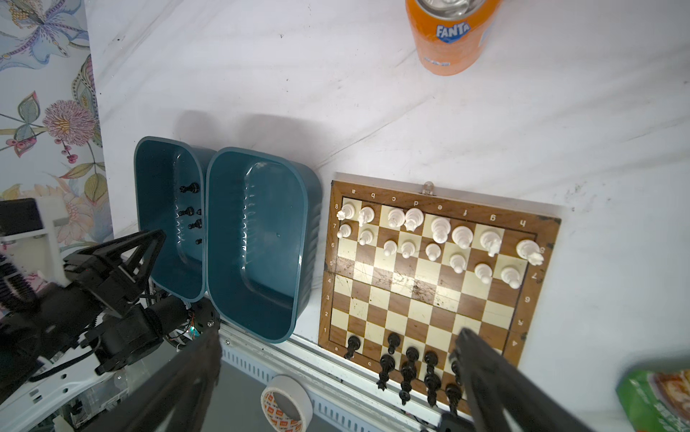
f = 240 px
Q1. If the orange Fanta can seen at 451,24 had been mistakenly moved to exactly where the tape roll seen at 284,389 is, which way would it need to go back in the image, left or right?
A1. right

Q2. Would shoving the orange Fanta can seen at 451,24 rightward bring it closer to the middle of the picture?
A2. no

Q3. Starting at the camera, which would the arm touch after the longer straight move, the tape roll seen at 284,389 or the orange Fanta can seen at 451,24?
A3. the tape roll

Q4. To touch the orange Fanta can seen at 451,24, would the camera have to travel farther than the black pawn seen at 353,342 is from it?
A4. no

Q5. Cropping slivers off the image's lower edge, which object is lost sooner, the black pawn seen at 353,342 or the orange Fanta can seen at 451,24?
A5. the black pawn

